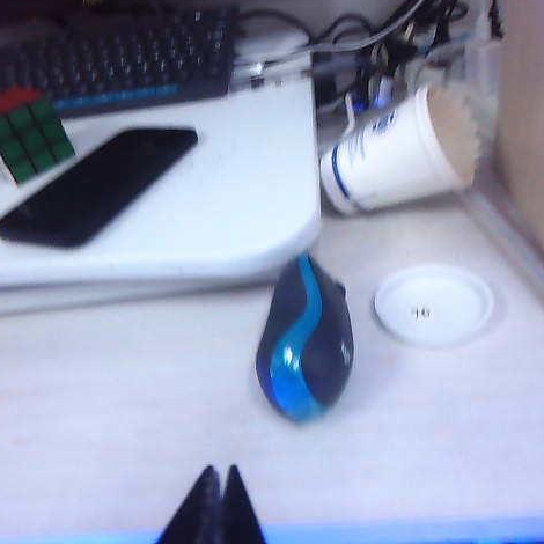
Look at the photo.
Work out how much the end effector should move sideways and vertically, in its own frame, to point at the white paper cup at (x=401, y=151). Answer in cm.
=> 8.6 to the right / 3.5 down
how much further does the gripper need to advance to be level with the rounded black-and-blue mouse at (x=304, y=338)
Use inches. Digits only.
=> 5.2
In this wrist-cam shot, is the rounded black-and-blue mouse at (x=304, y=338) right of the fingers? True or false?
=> true
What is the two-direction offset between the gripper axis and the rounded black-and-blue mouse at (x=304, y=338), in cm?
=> 2.1 to the right / 7.9 down
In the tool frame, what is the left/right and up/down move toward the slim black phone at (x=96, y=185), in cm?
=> 12.6 to the left / 7.0 down
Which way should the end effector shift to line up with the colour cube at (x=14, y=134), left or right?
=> left
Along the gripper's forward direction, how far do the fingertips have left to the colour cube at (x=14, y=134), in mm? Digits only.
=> 347
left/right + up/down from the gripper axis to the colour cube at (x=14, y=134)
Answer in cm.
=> 20.5 to the left / 5.0 down
